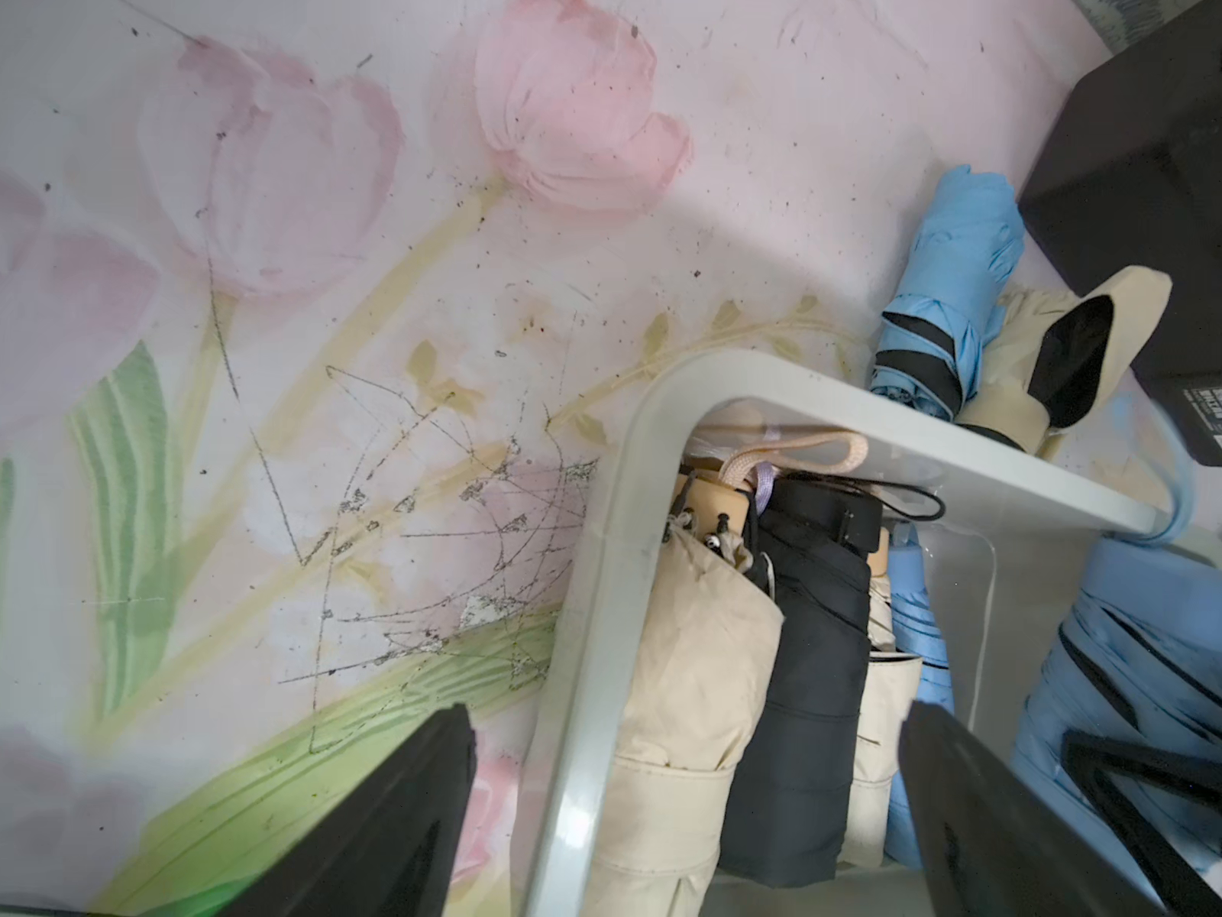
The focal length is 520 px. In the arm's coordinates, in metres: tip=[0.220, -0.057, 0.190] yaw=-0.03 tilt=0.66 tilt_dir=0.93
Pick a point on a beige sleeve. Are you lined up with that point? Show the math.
Beige sleeve: pixel (1078, 349)
Going straight down, the gripper lands at: (637, 680)
Offset right in the picture: about 0.270 m
Offset up in the picture: about 0.110 m
Picture right, in the arm's axes = (cos(yaw), sin(yaw)) = (cos(-0.03), sin(-0.03)) = (1.000, -0.030)
Picture up, in the arm's axes = (-sin(yaw), cos(yaw)) = (0.030, 1.000)
Move = offset right * picture right + offset up * picture up = 0.270 * (1.000, -0.030) + 0.110 * (0.030, 1.000) = (0.273, 0.102) m
New position = tip + move = (0.220, -0.057) + (0.273, 0.102) = (0.493, 0.045) m
Length of the move = sqrt(0.273^2 + 0.102^2) = 0.291 m
Lined up (within 0.02 m)? 0.291 >= 0.02, so no
